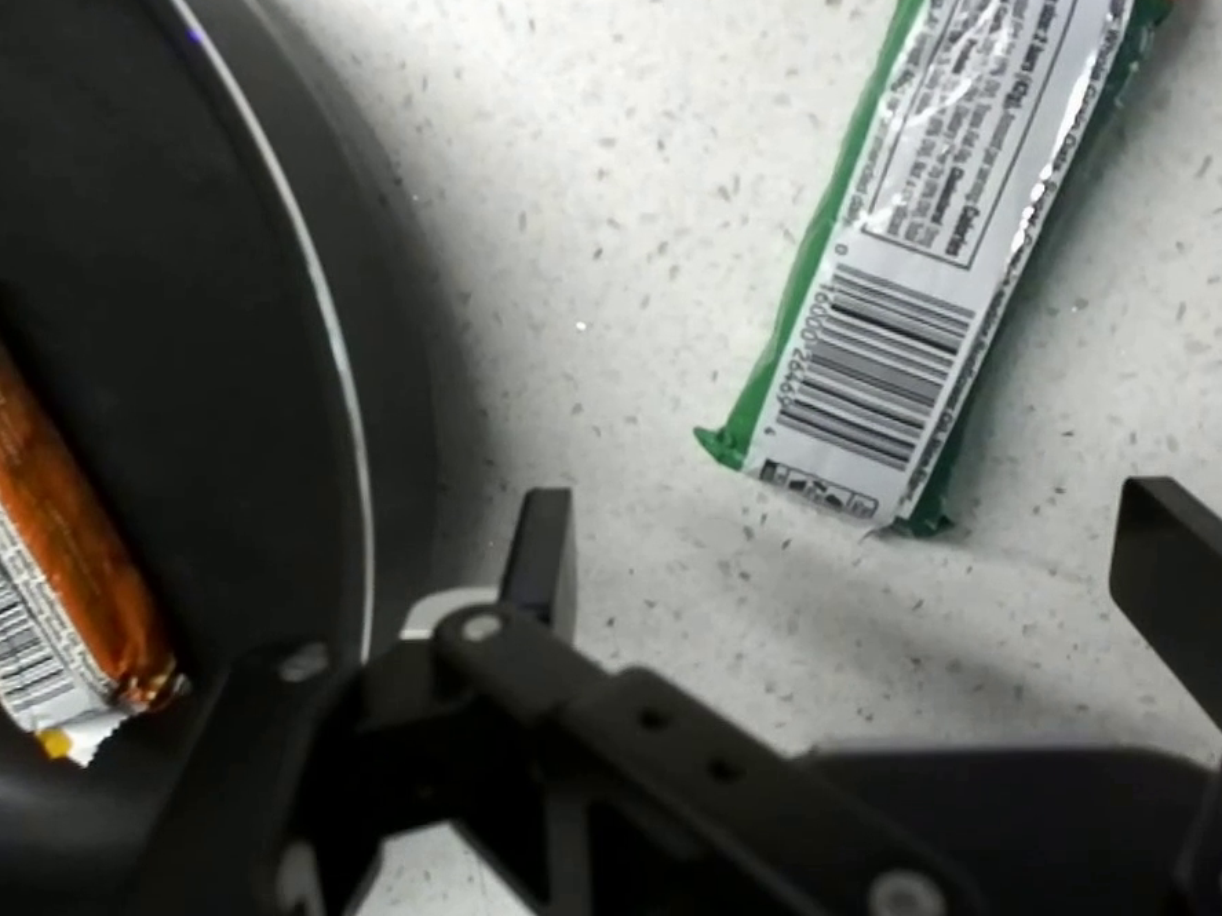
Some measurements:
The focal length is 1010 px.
Side to side, the width of the barcode @ 883,335 is about 1.0 inches.
The round black metal pan @ 50,126 sits 9.3 inches from the camera.
The barcode @ 883,335 has a depth from the camera of 6.9 inches.
